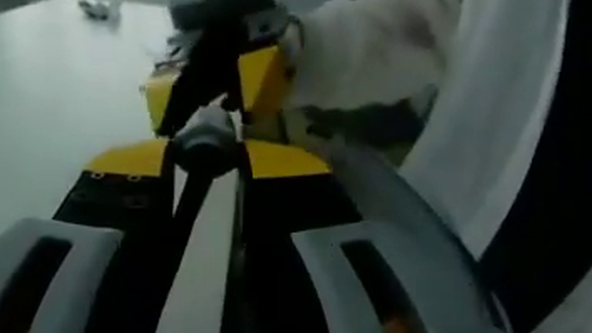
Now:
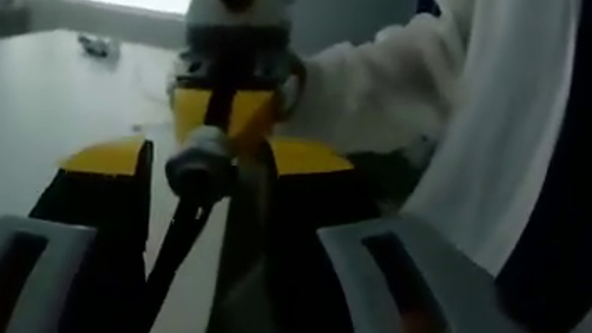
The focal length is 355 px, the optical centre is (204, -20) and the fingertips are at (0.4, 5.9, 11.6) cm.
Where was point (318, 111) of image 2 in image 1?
[321, 67]
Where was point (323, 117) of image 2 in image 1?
[327, 73]
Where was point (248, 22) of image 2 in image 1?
out of view
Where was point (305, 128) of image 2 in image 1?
[310, 84]
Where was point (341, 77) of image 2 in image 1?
[341, 32]
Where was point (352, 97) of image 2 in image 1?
[353, 51]
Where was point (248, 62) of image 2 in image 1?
[240, 30]
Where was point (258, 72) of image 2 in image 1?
[254, 35]
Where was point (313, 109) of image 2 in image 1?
[316, 66]
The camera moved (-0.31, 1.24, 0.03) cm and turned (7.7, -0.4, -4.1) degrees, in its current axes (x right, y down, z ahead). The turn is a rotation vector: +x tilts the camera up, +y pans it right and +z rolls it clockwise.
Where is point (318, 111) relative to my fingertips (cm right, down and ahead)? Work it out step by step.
Match in image 1: (321, 67)
Lens distortion: too large to triangulate
Estimated depth: about 31.7 cm
Right of the camera: about 11.2 cm
Down from the camera: about 12.7 cm
From the fingertips = (right, down, depth) - fingertips = (11.2, 12.7, 31.7) - (0.4, 5.9, 11.6) = (10.8, 6.8, 20.1) cm
Between the fingers? no
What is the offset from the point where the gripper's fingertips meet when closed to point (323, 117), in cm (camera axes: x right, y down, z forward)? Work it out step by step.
Match in image 1: (327, 73)
Lens distortion: too large to triangulate
Estimated depth: about 31.8 cm
Right of the camera: about 11.8 cm
Down from the camera: about 13.5 cm
From the fingertips = (right, down, depth) - fingertips = (11.8, 13.5, 31.8) - (0.4, 5.9, 11.6) = (11.4, 7.6, 20.2) cm
Between the fingers? no
